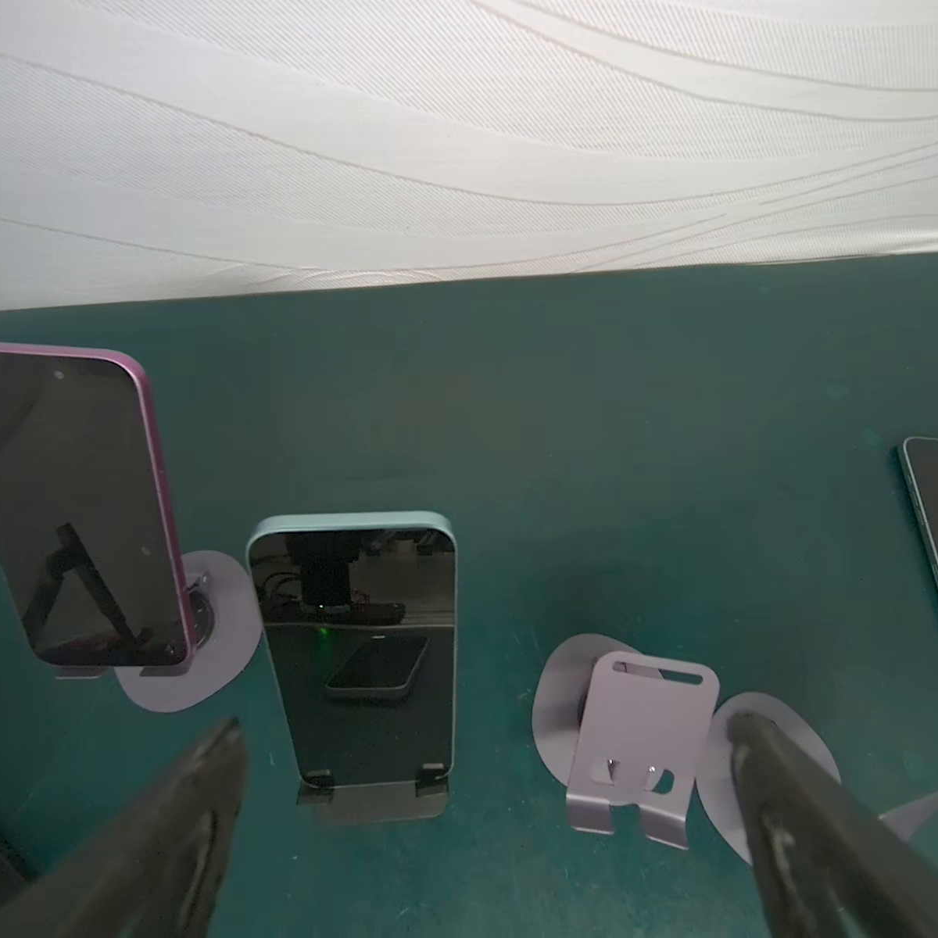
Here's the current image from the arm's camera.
**how do i move the hand so it points straight at the purple phone at x=44, y=408, left/right and up/down
I need it in millimetres. A rough figure will do. Return JSON. Count right and down as positive.**
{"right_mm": -163, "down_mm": -12}

**Forward gap along the gripper's pointing direction between gripper tips and the purple phone at x=44, y=408? I need it in millimetres. A rough figure will do. Return JSON.**
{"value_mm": 124}

